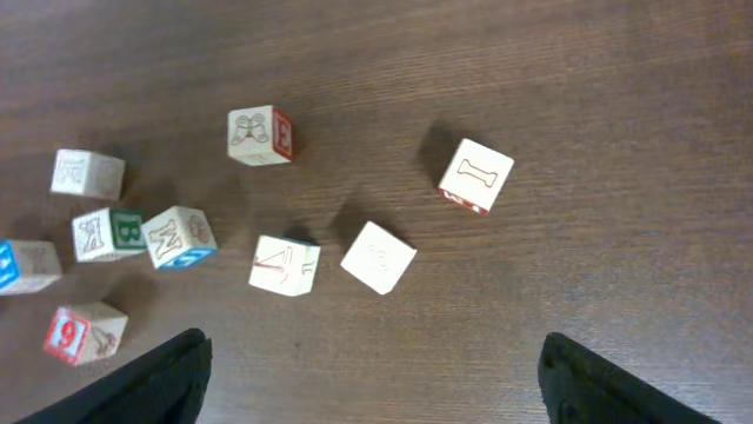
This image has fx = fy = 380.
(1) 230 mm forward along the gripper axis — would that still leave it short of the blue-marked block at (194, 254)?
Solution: No.
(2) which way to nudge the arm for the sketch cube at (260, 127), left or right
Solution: Hmm, left.
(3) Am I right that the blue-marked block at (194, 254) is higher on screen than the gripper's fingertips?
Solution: Yes.
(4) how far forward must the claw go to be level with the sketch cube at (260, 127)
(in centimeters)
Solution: About 16.5 cm along the axis.
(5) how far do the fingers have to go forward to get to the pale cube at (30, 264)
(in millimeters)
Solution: About 160 mm along the axis.
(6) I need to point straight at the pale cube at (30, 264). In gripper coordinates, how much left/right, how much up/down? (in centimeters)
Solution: To line the gripper up with the pale cube at (30, 264) in its own frame, it should move 25.0 cm to the left and 7.8 cm down.
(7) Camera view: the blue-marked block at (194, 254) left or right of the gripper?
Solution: I'm going with left.
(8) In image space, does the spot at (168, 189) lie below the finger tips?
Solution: No.
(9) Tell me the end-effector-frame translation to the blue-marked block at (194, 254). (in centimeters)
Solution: Move the gripper 12.1 cm to the left, 6.2 cm down and 14.7 cm forward.
